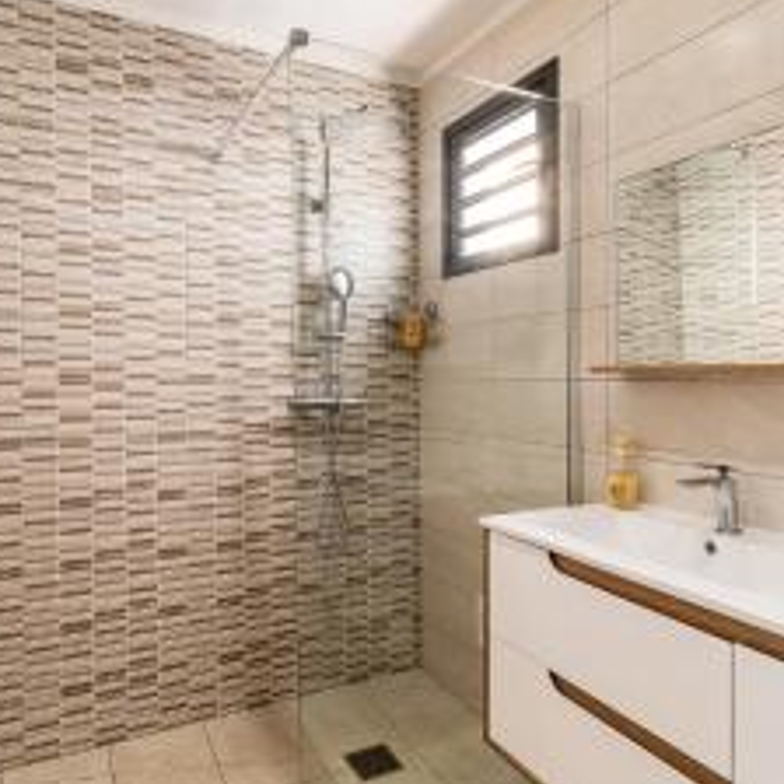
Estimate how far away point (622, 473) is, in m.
1.795
